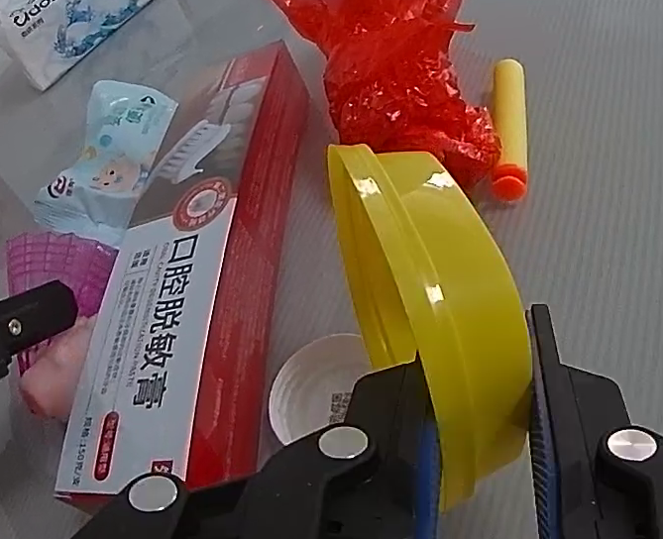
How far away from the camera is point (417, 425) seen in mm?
86

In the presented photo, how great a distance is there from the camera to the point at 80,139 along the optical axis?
1.299ft

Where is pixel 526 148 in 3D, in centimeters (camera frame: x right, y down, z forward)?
(7.0, -4.4, 20.9)

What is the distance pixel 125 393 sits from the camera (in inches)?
6.88

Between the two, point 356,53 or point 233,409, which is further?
point 356,53

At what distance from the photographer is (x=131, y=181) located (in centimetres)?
26.3

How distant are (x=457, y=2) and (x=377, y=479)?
22.3cm

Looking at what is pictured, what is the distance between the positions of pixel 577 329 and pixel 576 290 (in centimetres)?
1.4

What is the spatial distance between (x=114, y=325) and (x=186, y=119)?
4.21 inches

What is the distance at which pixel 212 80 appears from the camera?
0.905 ft

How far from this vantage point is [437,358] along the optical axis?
93 millimetres

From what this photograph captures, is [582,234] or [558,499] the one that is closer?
[558,499]

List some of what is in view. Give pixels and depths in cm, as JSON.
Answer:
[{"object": "yellow foam dart", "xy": [510, 127], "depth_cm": 21.2}, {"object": "long red toothpaste box", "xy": [193, 295], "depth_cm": 18.8}, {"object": "crumpled red plastic bag", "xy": [372, 8], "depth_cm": 22.7}, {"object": "small white cap", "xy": [312, 389], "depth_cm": 18.3}, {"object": "yellow tub", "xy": [451, 285], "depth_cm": 9.7}]

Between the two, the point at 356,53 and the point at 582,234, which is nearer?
the point at 582,234

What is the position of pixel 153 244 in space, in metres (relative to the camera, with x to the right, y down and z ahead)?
(-0.065, -0.008, 0.214)

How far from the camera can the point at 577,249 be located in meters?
0.183

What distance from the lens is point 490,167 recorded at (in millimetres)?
197

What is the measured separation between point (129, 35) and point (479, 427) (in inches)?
20.05
